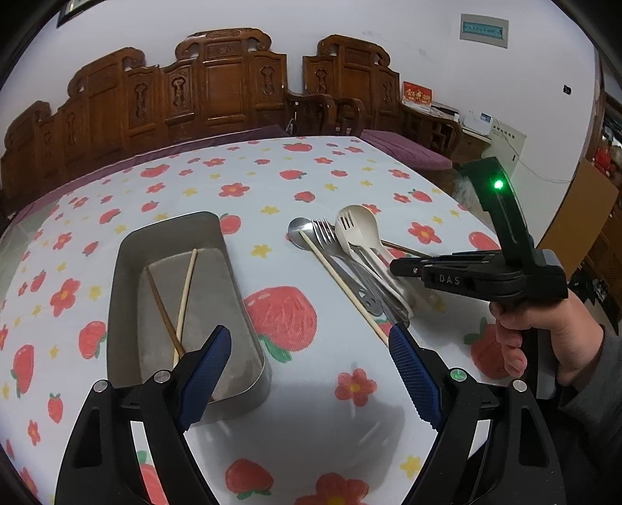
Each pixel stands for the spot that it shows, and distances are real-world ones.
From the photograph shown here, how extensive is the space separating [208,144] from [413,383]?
1171mm

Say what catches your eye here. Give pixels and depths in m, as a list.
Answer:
- light chopstick (186, 291): 0.233 m
- metal tray (128, 280): 0.206 m
- dark chopstick (161, 307): 0.217 m
- purple cushion (404, 150): 0.998 m

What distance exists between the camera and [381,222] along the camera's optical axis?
36.3 cm

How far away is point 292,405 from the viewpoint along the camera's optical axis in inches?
6.62

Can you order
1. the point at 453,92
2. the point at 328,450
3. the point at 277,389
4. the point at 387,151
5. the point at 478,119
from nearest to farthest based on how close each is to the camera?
the point at 328,450 < the point at 277,389 < the point at 387,151 < the point at 478,119 < the point at 453,92

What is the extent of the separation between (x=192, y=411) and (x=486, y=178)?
211 millimetres

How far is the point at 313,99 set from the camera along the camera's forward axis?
0.788m

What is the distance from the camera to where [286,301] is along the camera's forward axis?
243mm

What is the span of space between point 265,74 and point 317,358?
1.395 m

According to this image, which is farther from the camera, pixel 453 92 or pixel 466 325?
pixel 453 92

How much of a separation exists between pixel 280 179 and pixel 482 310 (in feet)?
1.341

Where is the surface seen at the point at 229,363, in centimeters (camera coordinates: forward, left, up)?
(18.8, 7.1, -8.7)

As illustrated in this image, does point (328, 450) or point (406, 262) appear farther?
point (406, 262)

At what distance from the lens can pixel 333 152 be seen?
58.9 centimetres

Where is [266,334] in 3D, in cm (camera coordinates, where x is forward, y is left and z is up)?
(21.4, 4.1, -6.6)

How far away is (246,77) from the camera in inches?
37.97

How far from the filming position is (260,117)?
3.633 ft

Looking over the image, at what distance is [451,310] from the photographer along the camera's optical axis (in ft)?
0.806
